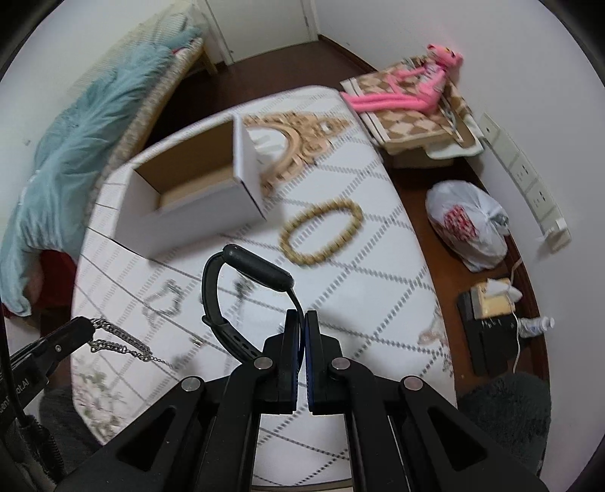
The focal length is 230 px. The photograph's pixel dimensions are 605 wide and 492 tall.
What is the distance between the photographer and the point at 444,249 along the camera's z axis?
616 mm

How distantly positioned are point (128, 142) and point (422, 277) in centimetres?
82.2

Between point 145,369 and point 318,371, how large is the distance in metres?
0.252

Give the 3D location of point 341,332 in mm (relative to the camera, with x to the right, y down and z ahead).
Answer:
(35, 64, 192)

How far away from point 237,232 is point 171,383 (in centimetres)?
18.7

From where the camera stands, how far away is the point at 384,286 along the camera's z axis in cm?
19.9

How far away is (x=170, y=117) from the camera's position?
1350 millimetres

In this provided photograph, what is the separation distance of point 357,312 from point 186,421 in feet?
0.552

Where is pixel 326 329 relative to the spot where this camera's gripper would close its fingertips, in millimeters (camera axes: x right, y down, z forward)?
(21, 26, 67)

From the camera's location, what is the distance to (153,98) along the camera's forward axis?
2.097 feet

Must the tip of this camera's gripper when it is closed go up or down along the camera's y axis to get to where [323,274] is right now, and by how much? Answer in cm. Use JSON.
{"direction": "up", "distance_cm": 2.1}

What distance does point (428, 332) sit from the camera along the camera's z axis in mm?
175

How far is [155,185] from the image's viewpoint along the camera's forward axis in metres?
0.294

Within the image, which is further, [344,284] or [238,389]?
[344,284]

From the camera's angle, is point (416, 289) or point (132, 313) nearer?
point (416, 289)

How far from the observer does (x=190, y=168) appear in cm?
28.9

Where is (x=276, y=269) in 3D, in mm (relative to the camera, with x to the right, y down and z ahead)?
(-12, 6, 109)

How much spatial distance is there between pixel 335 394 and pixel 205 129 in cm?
29.9

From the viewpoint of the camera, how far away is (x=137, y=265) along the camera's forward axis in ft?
0.886

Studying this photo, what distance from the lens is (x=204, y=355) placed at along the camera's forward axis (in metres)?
0.206

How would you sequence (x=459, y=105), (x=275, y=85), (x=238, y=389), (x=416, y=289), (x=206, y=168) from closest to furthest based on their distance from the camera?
1. (x=238, y=389)
2. (x=416, y=289)
3. (x=206, y=168)
4. (x=459, y=105)
5. (x=275, y=85)

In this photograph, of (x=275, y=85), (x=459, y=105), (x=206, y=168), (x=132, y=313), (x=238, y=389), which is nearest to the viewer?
(x=238, y=389)

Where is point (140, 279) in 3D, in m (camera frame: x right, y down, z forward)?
(-0.215, 0.029, 0.259)

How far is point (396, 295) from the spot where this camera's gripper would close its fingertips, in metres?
0.106

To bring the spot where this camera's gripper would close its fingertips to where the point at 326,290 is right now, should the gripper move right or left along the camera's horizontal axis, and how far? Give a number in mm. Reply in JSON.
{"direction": "right", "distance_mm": 22}

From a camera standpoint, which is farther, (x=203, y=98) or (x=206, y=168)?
(x=203, y=98)

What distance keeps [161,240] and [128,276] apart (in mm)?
99
